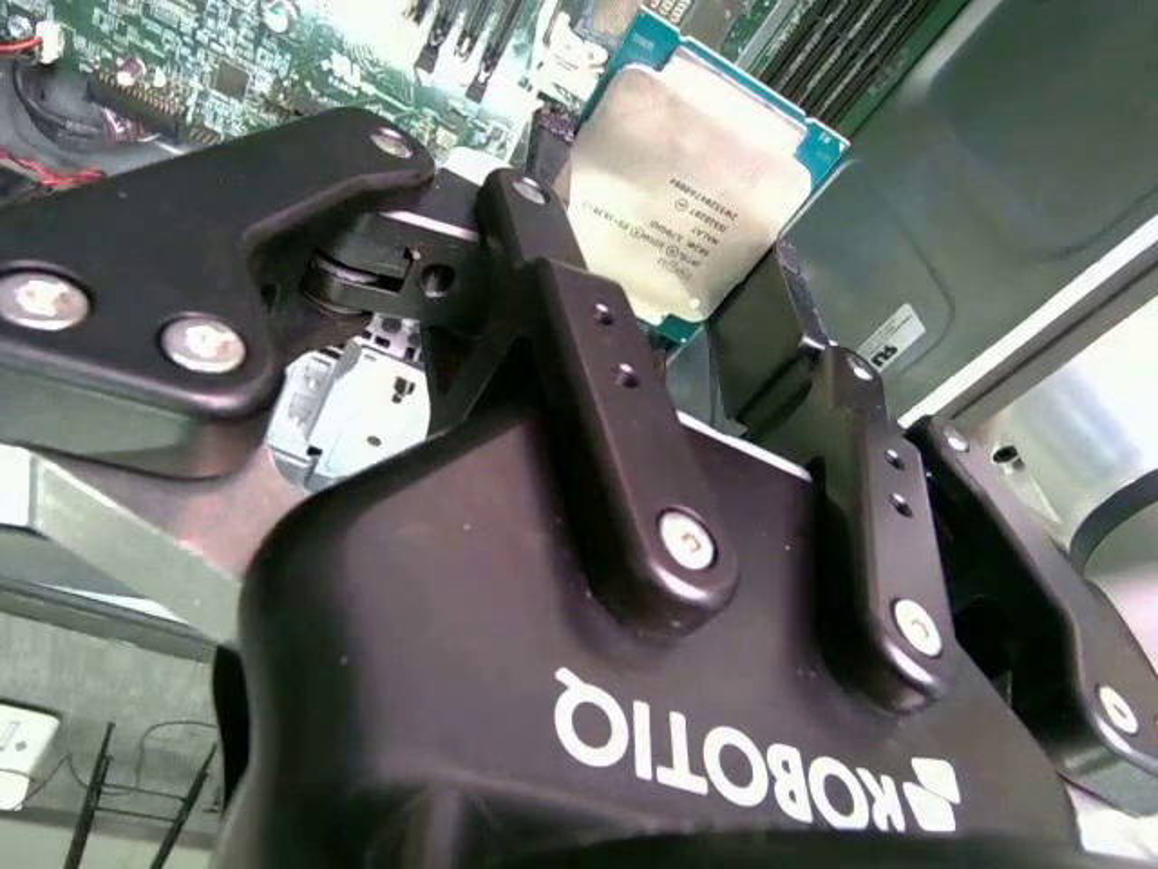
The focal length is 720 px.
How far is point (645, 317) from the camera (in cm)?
14.3
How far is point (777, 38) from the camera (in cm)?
26.2
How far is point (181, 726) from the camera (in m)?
3.104
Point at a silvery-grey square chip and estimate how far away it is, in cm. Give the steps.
Location: (699, 174)
Edges: (581, 119), (768, 246)
Size in the image = √((768 − 581)² + (246 − 119)²) = 226 px
Actual size ≈ 4.1 cm
Distance from the camera = focal length × actual size ÷ size in the image = 720 × 4.1 ÷ 226 = 13.1 cm
